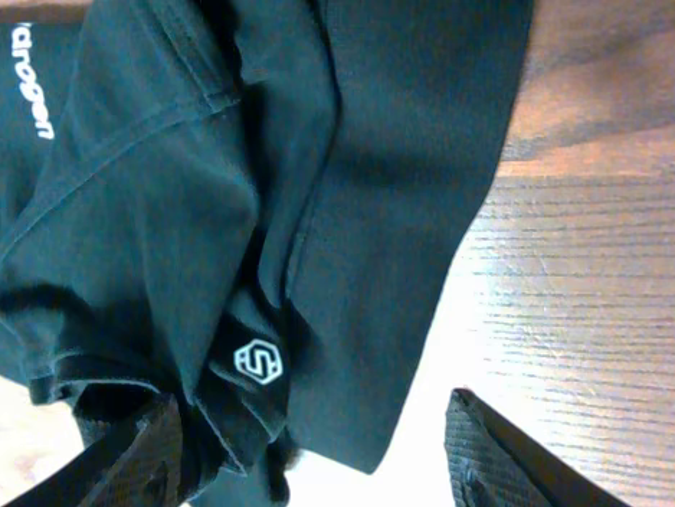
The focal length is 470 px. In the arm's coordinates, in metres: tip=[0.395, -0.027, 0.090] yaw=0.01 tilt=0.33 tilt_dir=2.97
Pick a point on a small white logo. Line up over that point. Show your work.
Small white logo: pixel (258, 360)
Going straight down, the gripper lands at: (389, 263)
Error right in the picture: about -0.045 m
Error up in the picture: about -0.039 m
Picture right, in the arm's axes = (cos(yaw), sin(yaw)) = (cos(0.01), sin(0.01)) = (1.000, 0.010)
Picture up, in the arm's axes = (-sin(yaw), cos(yaw)) = (-0.010, 1.000)
Move = error right * picture right + error up * picture up = -0.045 * (1.000, 0.010) + (-0.039) * (-0.010, 1.000) = (-0.045, -0.039) m
Goal = tip + move = (0.395, -0.027) + (-0.045, -0.039) = (0.350, -0.066) m
Length of the move = sqrt((-0.045)^2 + (-0.039)^2) = 0.060 m
Lined up already (within 0.02 m)? 0.060 >= 0.02, so no
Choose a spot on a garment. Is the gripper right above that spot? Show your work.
Garment: pixel (174, 180)
Going straight down, the gripper lands at: (389, 263)
Error right in the picture: about -0.085 m
Error up in the picture: about 0.028 m
Picture right, in the arm's axes = (cos(yaw), sin(yaw)) = (cos(0.01), sin(0.01)) = (1.000, 0.010)
Picture up, in the arm's axes = (-sin(yaw), cos(yaw)) = (-0.010, 1.000)
Move = error right * picture right + error up * picture up = -0.085 * (1.000, 0.010) + 0.028 * (-0.010, 1.000) = (-0.085, 0.027) m
Goal = tip + move = (0.395, -0.027) + (-0.085, 0.027) = (0.310, 0.000) m
Length of the move = sqrt((-0.085)^2 + 0.027^2) = 0.089 m
Lined up (within 0.02 m)? 0.089 >= 0.02, so no
